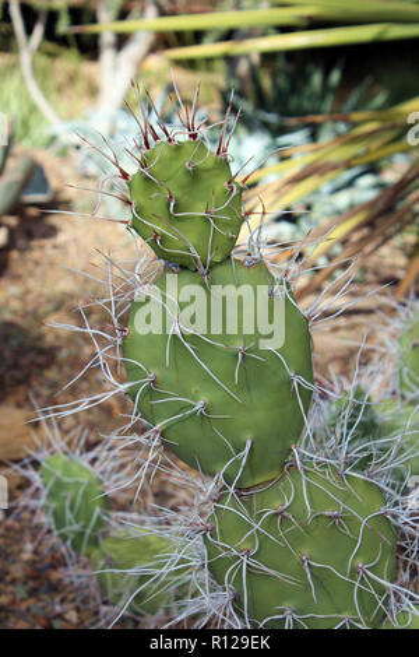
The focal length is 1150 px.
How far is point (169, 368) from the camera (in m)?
0.623
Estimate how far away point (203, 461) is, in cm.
64.9
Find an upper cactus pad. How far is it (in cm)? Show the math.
Pixel: (186, 204)
Endpoints: (161, 141), (210, 266)
Apparent size = √((210 - 161)² + (266 - 141)²) = 134 px
Physical size ≈ 7.1 cm
Distance from the camera = focal length · physical size / apparent size = 1150 · 7.1 / 134 = 60.9 cm
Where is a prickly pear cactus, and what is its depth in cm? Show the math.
Pixel: (221, 369)
Endpoints: (190, 271), (254, 481)
Apparent size = √((254 - 190)² + (481 - 271)²) = 220 px
Physical size ≈ 12.0 cm
Distance from the camera = focal length · physical size / apparent size = 1150 · 12.0 / 220 = 62.7 cm
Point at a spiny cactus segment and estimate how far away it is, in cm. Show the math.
Pixel: (73, 501)
Endpoints: (57, 455), (90, 551)
Apparent size = √((90 - 57)² + (551 - 455)²) = 102 px
Physical size ≈ 7.8 cm
Distance from the camera = focal length · physical size / apparent size = 1150 · 7.8 / 102 = 87.9 cm
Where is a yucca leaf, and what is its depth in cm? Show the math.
Pixel: (208, 21)
Endpoints: (69, 30), (418, 13)
Apparent size = √((418 - 69)² + (30 - 13)²) = 349 px
Physical size ≈ 37.0 cm
Distance from the camera = focal length · physical size / apparent size = 1150 · 37.0 / 349 = 121.9 cm
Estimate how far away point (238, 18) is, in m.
1.203
